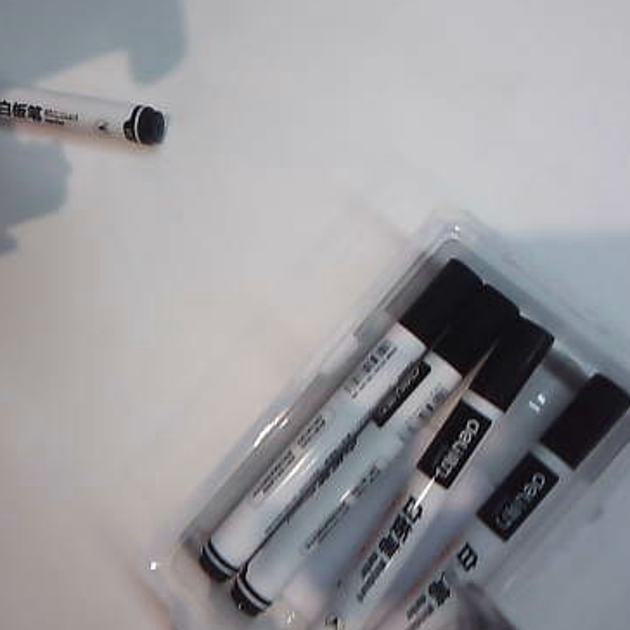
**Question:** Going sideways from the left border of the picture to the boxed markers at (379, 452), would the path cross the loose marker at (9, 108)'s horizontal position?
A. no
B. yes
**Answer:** B. yes

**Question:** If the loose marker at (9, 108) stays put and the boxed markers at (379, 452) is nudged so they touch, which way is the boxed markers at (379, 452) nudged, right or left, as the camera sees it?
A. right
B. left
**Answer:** B. left

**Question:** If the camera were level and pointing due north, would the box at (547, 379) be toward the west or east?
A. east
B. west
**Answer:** A. east

